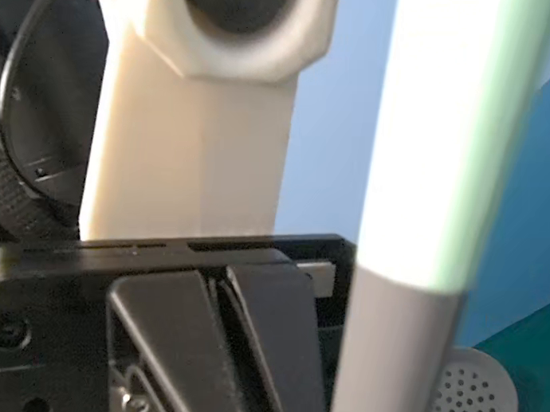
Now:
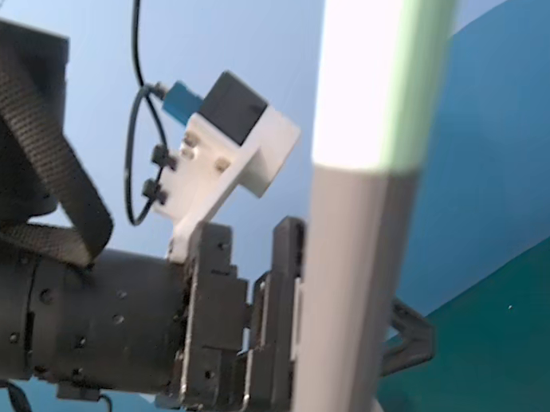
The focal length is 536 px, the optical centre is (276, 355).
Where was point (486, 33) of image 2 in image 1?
out of view
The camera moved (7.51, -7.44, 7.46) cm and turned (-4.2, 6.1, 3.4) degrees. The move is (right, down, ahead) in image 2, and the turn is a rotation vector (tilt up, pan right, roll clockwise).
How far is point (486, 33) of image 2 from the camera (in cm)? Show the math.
In image 1: out of view, so can't triangulate
Estimated depth ≈ 47.1 cm
